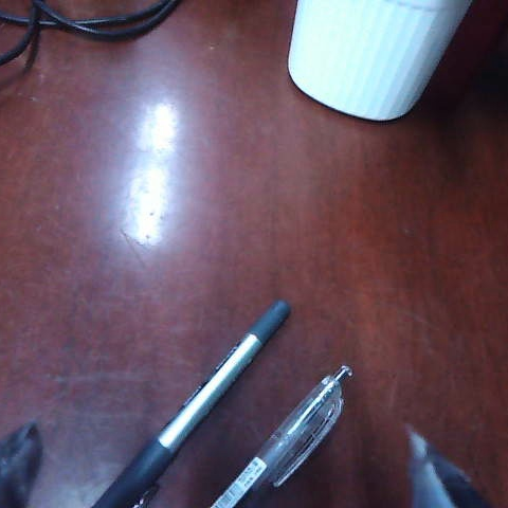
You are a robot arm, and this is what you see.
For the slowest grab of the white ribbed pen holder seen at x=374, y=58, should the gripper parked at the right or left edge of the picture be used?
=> left
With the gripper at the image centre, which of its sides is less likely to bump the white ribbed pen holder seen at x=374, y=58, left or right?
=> left
